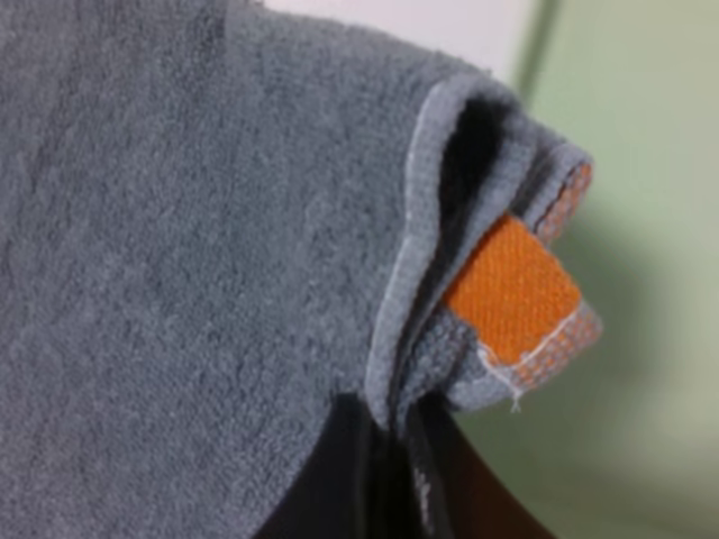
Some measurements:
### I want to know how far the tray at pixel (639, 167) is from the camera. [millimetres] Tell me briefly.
The camera is separated from the tray at pixel (639, 167) by 206 millimetres.

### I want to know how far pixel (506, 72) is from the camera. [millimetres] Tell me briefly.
The camera is separated from pixel (506, 72) by 206 millimetres.

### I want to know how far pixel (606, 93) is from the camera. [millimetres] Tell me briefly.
The camera is separated from pixel (606, 93) by 205 millimetres.

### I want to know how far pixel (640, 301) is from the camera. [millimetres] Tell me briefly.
The camera is separated from pixel (640, 301) by 208 millimetres.

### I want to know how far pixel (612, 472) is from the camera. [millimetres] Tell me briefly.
The camera is separated from pixel (612, 472) by 211 millimetres.

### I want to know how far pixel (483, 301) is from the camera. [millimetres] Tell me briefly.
The camera is separated from pixel (483, 301) by 98 millimetres.

